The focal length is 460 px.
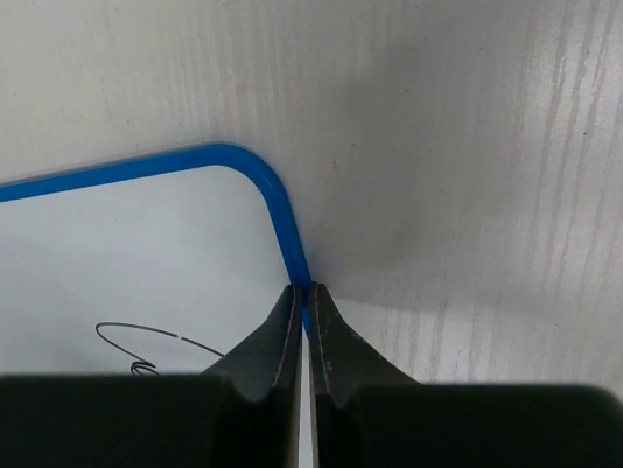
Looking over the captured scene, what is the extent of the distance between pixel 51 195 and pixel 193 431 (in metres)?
0.169

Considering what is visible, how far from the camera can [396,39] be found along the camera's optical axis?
11.4cm

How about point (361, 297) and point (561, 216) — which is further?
point (361, 297)

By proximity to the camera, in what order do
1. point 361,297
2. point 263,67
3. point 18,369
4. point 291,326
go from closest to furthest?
point 291,326
point 263,67
point 361,297
point 18,369

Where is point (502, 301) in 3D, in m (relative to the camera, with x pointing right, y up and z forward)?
(0.057, -0.020, 0.136)

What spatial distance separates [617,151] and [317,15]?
3.20 inches

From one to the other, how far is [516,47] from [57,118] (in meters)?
0.144

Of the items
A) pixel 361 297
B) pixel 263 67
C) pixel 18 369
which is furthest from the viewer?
pixel 18 369

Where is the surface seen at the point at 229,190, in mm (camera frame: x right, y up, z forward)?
(-26, 14, 146)

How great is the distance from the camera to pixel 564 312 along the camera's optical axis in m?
0.131

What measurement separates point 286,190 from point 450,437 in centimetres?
11.4

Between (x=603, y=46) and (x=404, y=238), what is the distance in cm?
6.7

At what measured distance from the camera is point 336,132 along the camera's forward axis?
5.07 inches

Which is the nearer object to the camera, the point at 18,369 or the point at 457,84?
the point at 457,84

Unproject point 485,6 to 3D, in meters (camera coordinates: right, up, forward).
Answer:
(0.040, 0.053, 0.106)

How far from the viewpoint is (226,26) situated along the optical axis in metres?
0.126

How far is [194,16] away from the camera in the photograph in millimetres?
127

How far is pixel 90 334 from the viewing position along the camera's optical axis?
0.656 ft

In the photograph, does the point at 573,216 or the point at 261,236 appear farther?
the point at 261,236

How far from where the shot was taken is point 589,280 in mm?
125

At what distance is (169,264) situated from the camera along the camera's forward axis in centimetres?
16.7

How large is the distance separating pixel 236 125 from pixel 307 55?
0.030 metres

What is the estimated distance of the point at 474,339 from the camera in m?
0.144
